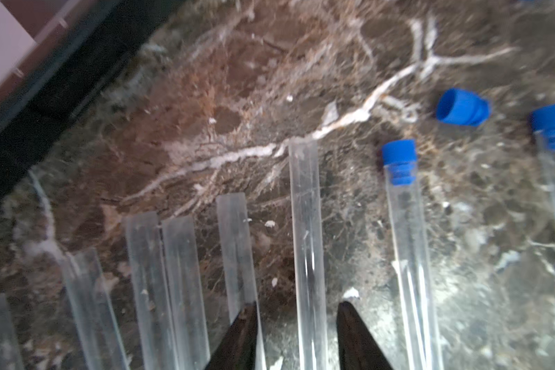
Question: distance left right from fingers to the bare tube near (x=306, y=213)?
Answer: Close to 0.7 cm to the right.

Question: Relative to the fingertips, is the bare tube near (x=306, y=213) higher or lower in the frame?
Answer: The bare tube near (x=306, y=213) is higher in the frame.

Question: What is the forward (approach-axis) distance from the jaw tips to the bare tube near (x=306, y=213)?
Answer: 4.3 cm in the pointing direction.

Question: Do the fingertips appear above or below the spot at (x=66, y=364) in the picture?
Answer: In the picture, the fingertips are above the spot at (x=66, y=364).

